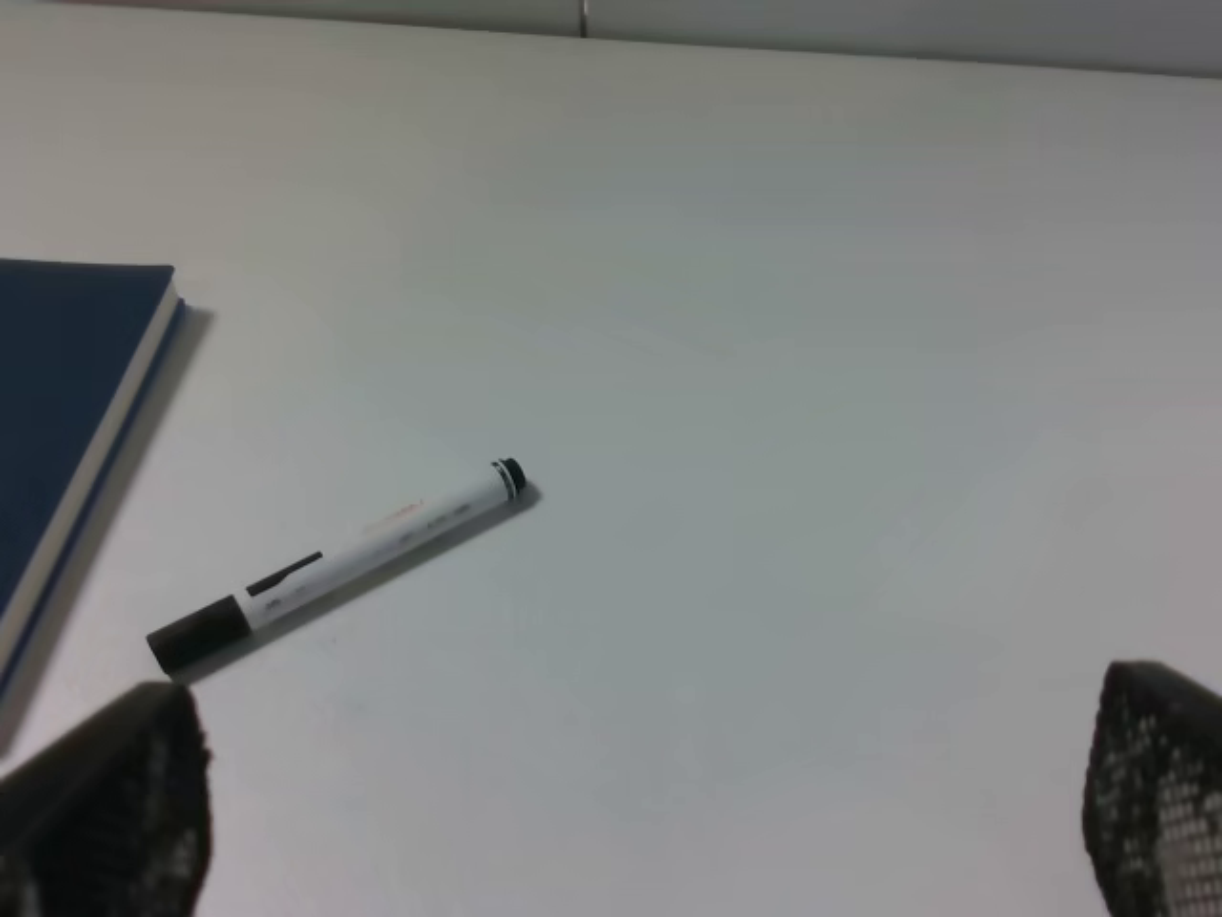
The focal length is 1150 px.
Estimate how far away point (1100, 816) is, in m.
0.12
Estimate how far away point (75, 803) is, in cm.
9.2
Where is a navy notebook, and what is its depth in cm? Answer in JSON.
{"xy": [83, 325], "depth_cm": 47.6}
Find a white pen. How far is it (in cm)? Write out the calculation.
Position in the image: (231, 619)
Edges: (156, 656), (522, 473)
Apparent span = sqrt((522 - 156)^2 + (656 - 473)^2) = 409 px
Real span ≈ 14.2 cm
Distance from the camera = focal length * real span / apparent span = 1150 * 14.2 / 409 = 39.9 cm
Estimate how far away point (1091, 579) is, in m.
0.42
